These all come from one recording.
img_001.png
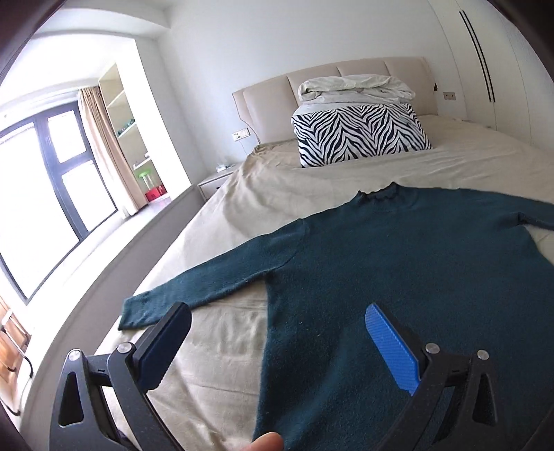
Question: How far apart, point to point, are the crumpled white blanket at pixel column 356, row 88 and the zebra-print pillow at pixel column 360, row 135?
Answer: ~0.361 metres

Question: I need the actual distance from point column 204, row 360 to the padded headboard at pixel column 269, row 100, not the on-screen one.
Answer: ~1.954 metres

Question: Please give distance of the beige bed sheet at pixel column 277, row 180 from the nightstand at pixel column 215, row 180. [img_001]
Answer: ~1.222 metres

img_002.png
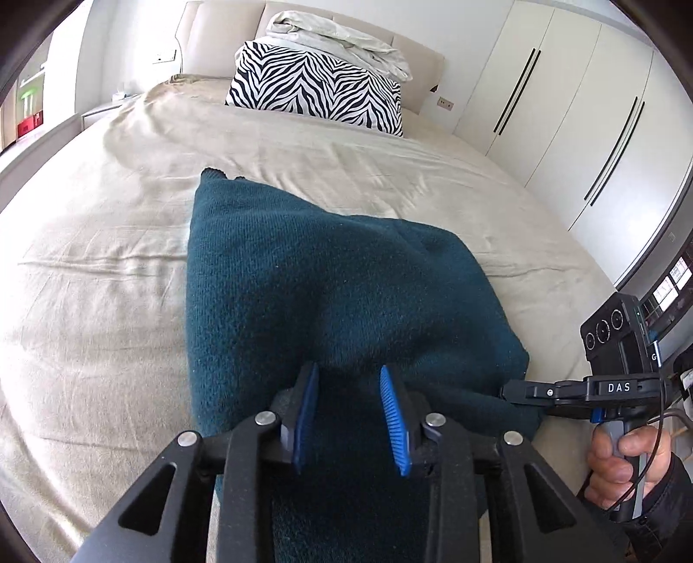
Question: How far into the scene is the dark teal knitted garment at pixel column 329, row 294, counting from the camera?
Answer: ~0.153 metres

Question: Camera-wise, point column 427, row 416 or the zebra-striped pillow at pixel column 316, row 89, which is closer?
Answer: Point column 427, row 416

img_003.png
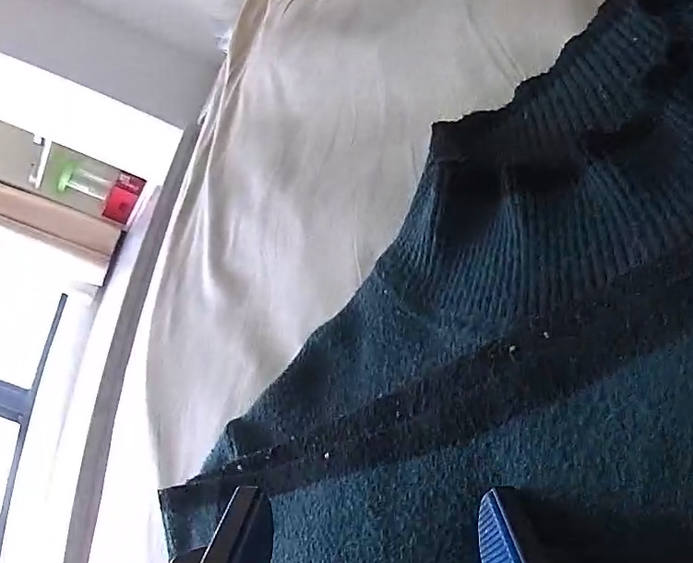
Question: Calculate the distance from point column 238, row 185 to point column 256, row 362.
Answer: ~0.257 metres

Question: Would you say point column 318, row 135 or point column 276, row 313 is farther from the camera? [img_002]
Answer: Point column 318, row 135

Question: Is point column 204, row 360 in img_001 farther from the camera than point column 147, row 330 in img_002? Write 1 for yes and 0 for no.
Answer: 1

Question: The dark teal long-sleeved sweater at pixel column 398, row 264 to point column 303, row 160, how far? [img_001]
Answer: ~0.728 metres

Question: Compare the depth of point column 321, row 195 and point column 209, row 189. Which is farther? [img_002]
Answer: Point column 321, row 195

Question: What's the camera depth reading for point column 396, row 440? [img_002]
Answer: ~0.075 metres

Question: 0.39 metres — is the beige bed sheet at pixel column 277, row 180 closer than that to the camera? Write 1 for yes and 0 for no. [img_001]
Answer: 0

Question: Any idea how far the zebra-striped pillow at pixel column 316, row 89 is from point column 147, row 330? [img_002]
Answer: ~0.854 metres

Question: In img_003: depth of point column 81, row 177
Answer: ~2.513 metres

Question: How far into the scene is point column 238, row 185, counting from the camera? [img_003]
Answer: ~0.566 metres

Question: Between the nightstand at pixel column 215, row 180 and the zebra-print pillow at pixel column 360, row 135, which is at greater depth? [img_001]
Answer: The nightstand

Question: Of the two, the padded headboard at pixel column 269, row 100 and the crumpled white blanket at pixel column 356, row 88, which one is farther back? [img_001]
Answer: The padded headboard

